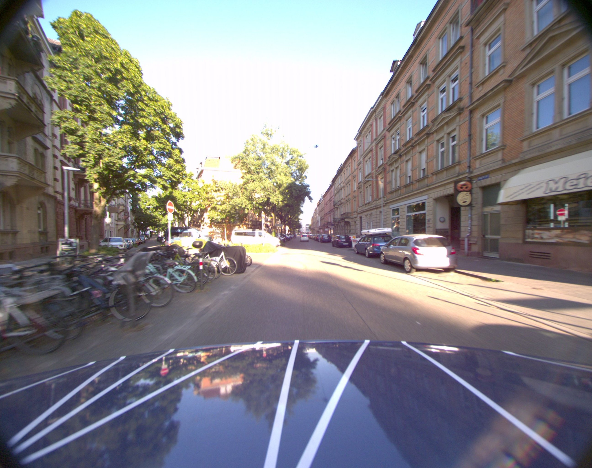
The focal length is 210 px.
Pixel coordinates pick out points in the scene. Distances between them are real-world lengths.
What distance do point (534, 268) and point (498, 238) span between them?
2.06 meters

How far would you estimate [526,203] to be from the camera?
8511 mm

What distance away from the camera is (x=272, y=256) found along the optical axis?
1606cm

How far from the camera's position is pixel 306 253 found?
17385mm

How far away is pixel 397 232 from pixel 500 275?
46.5 feet

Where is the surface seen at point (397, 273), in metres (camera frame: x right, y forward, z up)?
(4.21, 8.72, -1.56)

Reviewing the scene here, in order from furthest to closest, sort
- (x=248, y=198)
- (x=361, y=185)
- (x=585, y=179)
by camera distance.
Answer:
(x=361, y=185) → (x=248, y=198) → (x=585, y=179)

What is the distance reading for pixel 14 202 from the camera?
11778 mm

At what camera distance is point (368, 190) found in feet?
90.1

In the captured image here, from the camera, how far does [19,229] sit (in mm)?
12153

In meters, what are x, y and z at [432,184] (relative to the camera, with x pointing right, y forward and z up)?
(9.41, 14.43, 3.56)

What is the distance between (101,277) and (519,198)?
522 inches

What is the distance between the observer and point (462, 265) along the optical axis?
31.7 ft

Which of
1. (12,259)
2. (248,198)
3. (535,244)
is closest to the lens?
(535,244)

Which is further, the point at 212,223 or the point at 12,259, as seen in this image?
the point at 212,223

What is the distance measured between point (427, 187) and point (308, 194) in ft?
43.8

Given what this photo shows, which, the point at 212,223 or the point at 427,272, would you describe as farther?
the point at 212,223

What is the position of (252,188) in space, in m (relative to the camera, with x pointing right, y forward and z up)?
(-4.92, 22.84, 5.24)

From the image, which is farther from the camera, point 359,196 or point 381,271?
point 359,196

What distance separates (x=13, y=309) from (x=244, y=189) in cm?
2605

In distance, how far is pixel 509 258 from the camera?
361 inches

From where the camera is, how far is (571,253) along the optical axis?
709cm

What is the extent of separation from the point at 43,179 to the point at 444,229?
2604 cm
